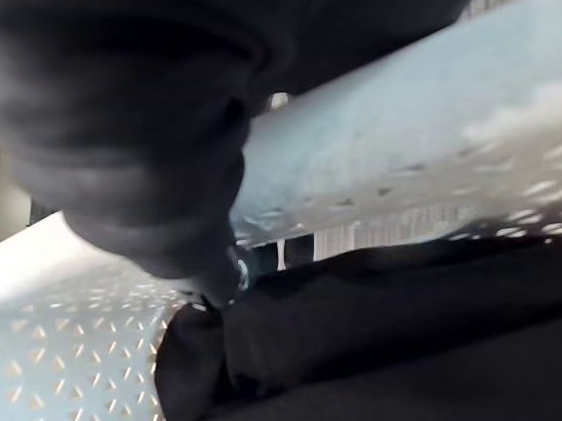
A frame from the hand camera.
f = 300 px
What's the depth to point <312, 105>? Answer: 6.8 centimeters.
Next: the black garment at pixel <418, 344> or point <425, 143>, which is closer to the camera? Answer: Point <425, 143>.
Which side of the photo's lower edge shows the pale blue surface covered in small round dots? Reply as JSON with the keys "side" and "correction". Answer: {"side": "left", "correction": "The small marks on the pale blue surface are triangles, not round dots."}
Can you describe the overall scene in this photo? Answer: This is a blurry close-up of bunched black fabric hanging from the upper left and more black fabric lying across the lower right. Behind and beneath it are pale blue surfaces with a pattern of small triangles. A light, vertically striped area shows through the gap in the background.
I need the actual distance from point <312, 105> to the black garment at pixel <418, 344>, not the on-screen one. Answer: 8.8 centimeters.
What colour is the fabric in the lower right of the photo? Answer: The fabric in the lower right is black.
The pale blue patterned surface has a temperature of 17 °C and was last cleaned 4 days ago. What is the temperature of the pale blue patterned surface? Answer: 17 °C
